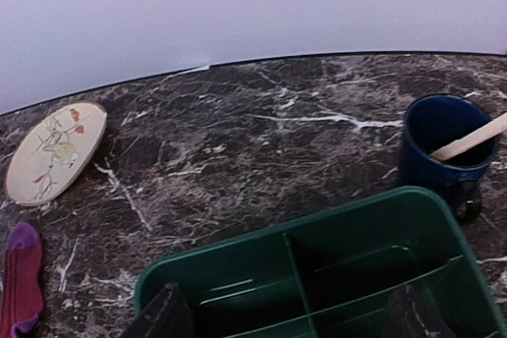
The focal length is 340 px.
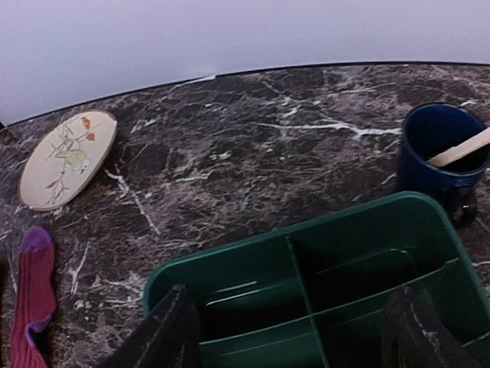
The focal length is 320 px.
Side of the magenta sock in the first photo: left.
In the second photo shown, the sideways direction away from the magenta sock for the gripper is right.
